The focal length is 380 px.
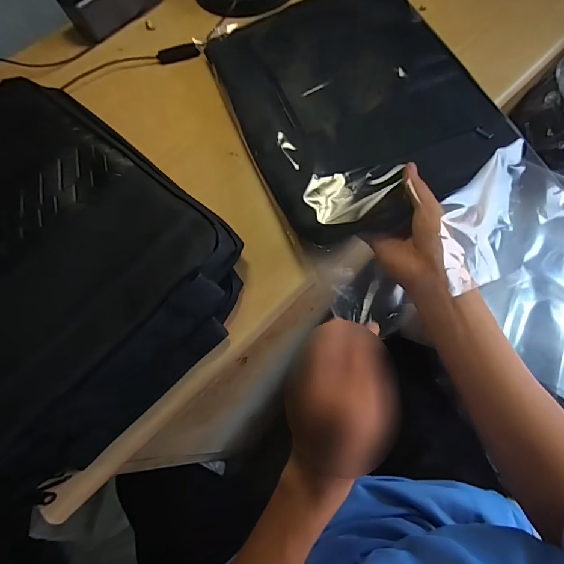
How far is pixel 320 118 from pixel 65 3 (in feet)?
1.36

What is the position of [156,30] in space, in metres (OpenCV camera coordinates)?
(-0.178, -0.372, 0.592)

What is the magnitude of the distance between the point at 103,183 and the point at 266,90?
21.4 cm

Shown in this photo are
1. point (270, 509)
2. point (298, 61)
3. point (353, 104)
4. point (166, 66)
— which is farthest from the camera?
point (166, 66)

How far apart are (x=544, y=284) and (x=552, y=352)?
0.09 metres

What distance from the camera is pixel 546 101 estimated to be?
1.663 feet

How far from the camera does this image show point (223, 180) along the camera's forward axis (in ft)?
1.49

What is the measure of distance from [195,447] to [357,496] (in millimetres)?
254

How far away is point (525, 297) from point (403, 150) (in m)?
0.27

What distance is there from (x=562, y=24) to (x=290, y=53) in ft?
1.27

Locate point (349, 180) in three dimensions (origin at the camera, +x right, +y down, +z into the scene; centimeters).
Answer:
(7.0, -10.2, 36.9)

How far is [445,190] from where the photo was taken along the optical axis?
1.127ft

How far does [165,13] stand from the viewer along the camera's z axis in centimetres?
60.1

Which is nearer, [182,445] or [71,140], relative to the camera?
[71,140]

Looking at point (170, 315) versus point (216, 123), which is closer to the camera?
point (170, 315)

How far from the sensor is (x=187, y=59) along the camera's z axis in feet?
1.81

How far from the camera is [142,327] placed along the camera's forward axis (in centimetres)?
33.5

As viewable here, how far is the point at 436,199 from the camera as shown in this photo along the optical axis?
0.34 metres

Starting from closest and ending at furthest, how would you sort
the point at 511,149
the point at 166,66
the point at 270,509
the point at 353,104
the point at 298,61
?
the point at 270,509, the point at 511,149, the point at 353,104, the point at 298,61, the point at 166,66

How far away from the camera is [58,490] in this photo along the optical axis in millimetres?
363

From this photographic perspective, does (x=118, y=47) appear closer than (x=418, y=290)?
No

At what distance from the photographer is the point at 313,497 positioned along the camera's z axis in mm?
294

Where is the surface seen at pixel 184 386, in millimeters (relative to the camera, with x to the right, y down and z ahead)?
(-87, 98, 373)
